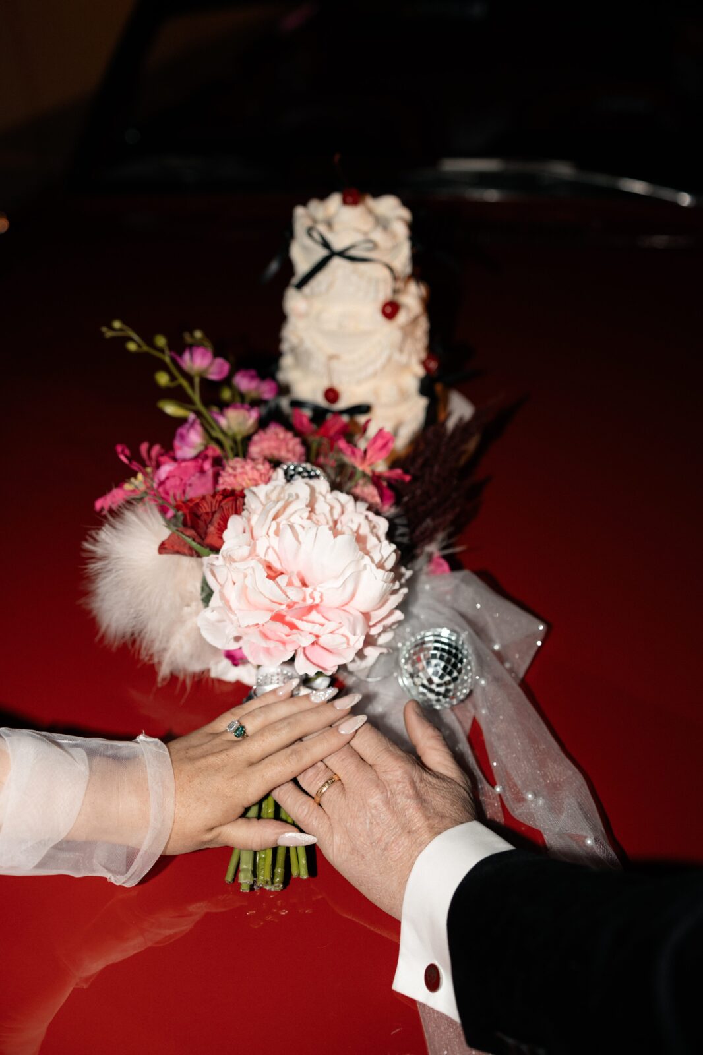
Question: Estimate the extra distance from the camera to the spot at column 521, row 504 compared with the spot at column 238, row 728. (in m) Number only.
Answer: 0.299

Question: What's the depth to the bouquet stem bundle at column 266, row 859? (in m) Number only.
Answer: 0.784

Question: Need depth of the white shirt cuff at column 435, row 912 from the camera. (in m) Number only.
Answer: 0.716

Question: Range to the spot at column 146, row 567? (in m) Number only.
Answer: 0.880

